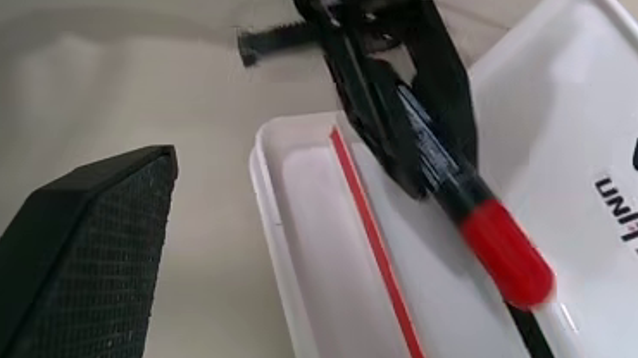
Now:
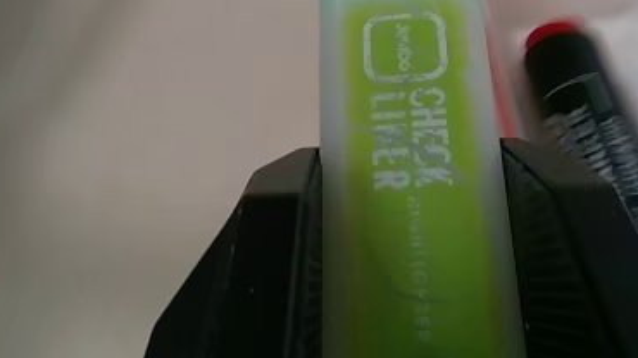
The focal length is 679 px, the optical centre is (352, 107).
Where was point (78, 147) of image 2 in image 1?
hidden
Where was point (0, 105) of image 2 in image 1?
[7, 202]
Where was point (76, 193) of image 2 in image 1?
hidden
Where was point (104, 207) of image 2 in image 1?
hidden
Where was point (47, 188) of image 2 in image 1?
hidden
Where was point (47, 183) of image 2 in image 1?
hidden
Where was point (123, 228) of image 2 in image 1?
hidden
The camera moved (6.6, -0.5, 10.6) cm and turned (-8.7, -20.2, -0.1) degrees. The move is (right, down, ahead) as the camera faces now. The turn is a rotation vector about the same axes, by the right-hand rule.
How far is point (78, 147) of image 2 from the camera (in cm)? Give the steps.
Match in image 1: hidden, so can't triangulate
Estimated depth ≈ 18.3 cm
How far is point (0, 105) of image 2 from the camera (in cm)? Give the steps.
Match in image 1: (7, 202)
Lens distortion: small
Corrected for the turn = (7, 202) rotated by (8.7, 20.2, 0.1) degrees = (274, 93)
Parallax in x = 274 − 0 = 274 px
Pixels from centre = 274 − 352 = -78 px
Depth = (focal length × move right − pixels from centre × move ahead) / parallax = (679 × 6.6 − (-78) × 10.6) / 274 = (4481.4 − (-826.8)) / 274 = 5308.2 / 274 = 19.4 cm
